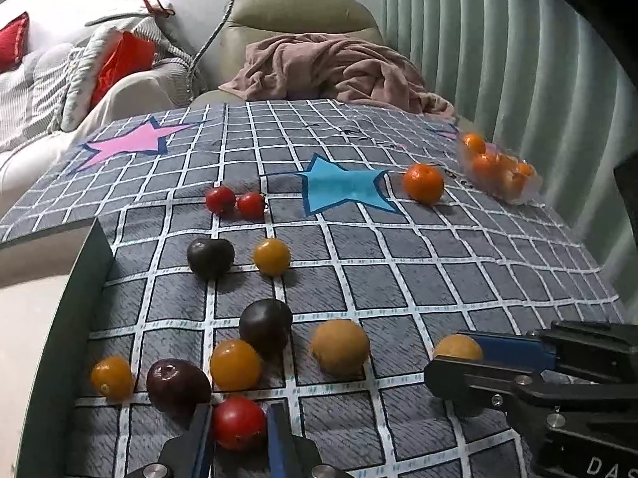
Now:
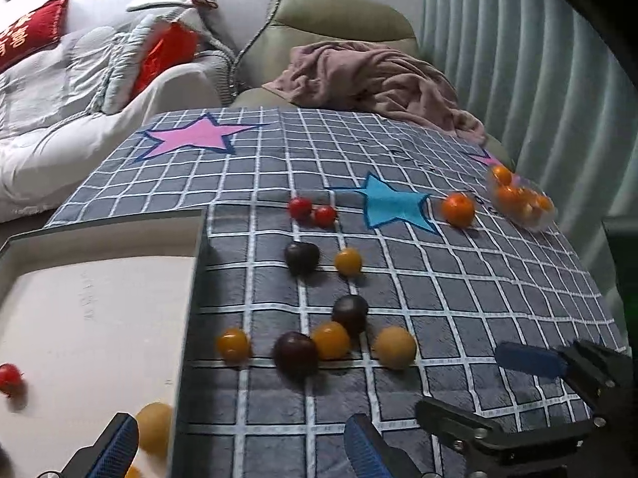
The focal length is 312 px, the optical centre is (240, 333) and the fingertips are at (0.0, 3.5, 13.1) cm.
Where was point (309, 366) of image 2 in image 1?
[194, 403]
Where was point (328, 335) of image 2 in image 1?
[226, 357]
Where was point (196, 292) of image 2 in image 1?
[73, 317]
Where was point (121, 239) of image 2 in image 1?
[21, 261]
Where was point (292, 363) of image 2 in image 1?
[167, 401]
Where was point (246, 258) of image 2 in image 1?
[149, 266]
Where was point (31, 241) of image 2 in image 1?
out of view
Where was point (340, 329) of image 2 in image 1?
[245, 349]
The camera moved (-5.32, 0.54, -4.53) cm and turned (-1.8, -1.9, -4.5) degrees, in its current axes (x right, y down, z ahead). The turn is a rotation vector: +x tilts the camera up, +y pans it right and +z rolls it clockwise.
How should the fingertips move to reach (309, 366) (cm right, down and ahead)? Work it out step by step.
Same point in image 1: (194, 403)
Lens distortion: small
With the camera's turn undone = (194, 403) rotated by (1.8, 1.9, 4.5) degrees = (200, 389)
Shift in x = 200 - 309 = -109 px
Pixels from centre = 200 - 240 = -40 px
Depth = (focal length * move right - pixels from centre * move ahead) / shift = (312 * (-5.32) - (-40) * (-4.53)) / (-109) = (-1659.84 - 181.2) / (-109) = -1841.04 / (-109) = 16.9 cm
Right of the camera = (x - centre x) * depth / focal length = (309 - 240) * 16.9 / 312 = 3.7 cm
Down from the camera = (y - centre y) * depth / focal length = (366 - 333) * 16.9 / 312 = 1.8 cm
From the fingertips = (right, down, depth) - fingertips = (3.7, 1.8, 16.9) - (0.0, 3.5, 13.1) = (3.7, -1.7, 3.8) cm
Would the fingertips close on that exact spot? no
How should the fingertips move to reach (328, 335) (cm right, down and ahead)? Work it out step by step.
Same point in image 1: (226, 357)
Lens distortion: small
With the camera's turn undone = (226, 357) rotated by (1.8, 1.9, 4.5) degrees = (235, 346)
Shift in x = 235 - 328 = -93 px
Pixels from centre = 235 - 240 = -5 px
Depth = (focal length * move right - pixels from centre * move ahead) / shift = (312 * (-5.32) - (-5) * (-4.53)) / (-93) = (-1659.84 - 22.65) / (-93) = -1682.49 / (-93) = 18.1 cm
Right of the camera = (x - centre x) * depth / focal length = (328 - 240) * 18.1 / 312 = 5.1 cm
Down from the camera = (y - centre y) * depth / focal length = (335 - 333) * 18.1 / 312 = 0.1 cm
From the fingertips = (right, down, depth) - fingertips = (5.1, 0.1, 18.1) - (0.0, 3.5, 13.1) = (5.1, -3.4, 5.0) cm
Would the fingertips close on that exact spot? no
